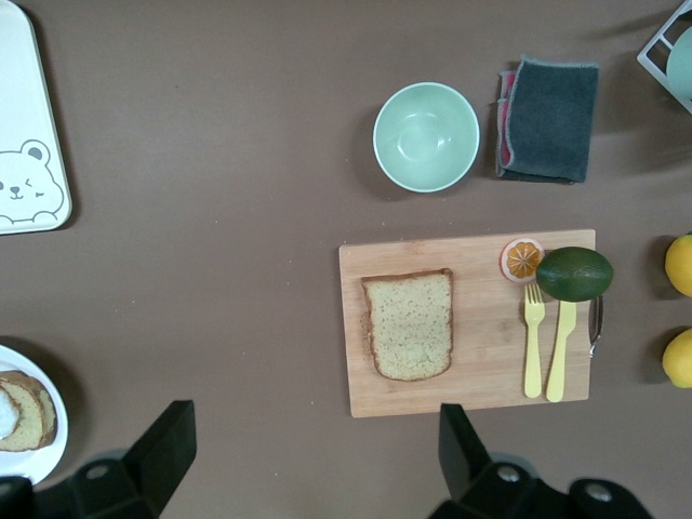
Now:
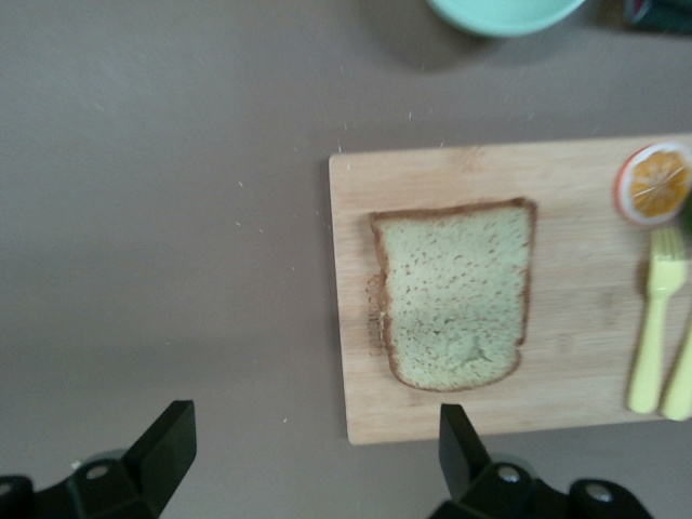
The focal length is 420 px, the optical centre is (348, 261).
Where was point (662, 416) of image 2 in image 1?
[547, 400]
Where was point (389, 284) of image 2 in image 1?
[372, 317]
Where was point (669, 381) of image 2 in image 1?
[548, 377]
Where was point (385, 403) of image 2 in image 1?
[373, 391]
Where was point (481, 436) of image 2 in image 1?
[435, 415]
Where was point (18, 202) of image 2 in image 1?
[167, 272]
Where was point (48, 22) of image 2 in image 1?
[194, 181]
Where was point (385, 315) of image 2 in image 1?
[370, 334]
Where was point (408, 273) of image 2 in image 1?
[382, 310]
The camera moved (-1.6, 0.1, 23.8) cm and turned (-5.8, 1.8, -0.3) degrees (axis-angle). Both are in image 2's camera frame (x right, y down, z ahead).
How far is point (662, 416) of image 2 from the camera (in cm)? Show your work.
In image 1: (547, 400)
Lens distortion: small
Without the rotation = (547, 400) rotated by (5.8, -1.8, 0.3) degrees = (525, 354)
Parallax in x = 525 - 662 = -137 px
Pixels from centre = 525 - 348 = 177 px
Depth = (focal length · move right - pixels from centre · move ahead) / parallax = (420 · (-1.6) - 177 · 23.8) / (-137) = (-672 - 4212.6) / (-137) = -4884.6 / (-137) = 35.7 cm
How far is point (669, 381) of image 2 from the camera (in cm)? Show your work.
In image 1: (548, 377)
Lens distortion: small
Without the rotation = (548, 377) rotated by (5.8, -1.8, 0.3) degrees = (527, 332)
Parallax in x = 527 - 669 = -142 px
Pixels from centre = 527 - 348 = 179 px
Depth = (focal length · move right - pixels from centre · move ahead) / parallax = (420 · (-1.6) - 179 · 23.8) / (-142) = (-672 - 4260.2) / (-142) = -4932.2 / (-142) = 34.7 cm
